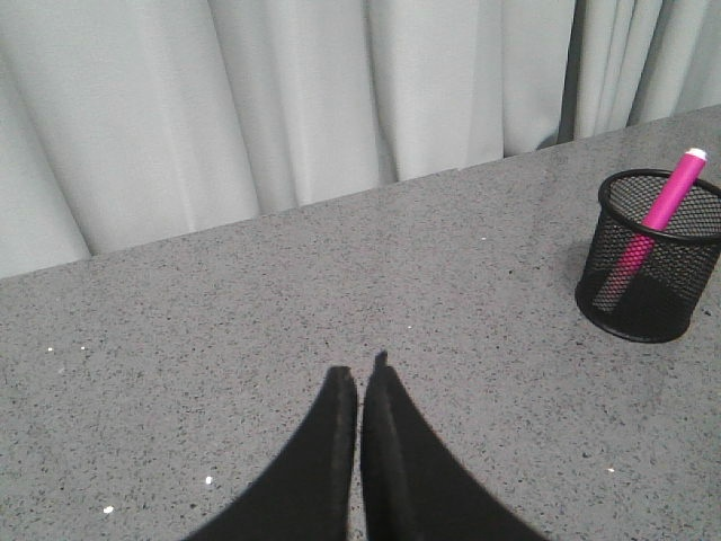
the point at 210,251 z-depth (inches): 20
the point at 544,334 vs the point at 275,206 farther: point at 275,206
nearer the camera, the point at 24,498 or the point at 403,457: point at 403,457
distance between the point at 403,457 and the point at 673,276 (inches): 14
est. distance the point at 408,80 to the point at 24,498 (inches): 18
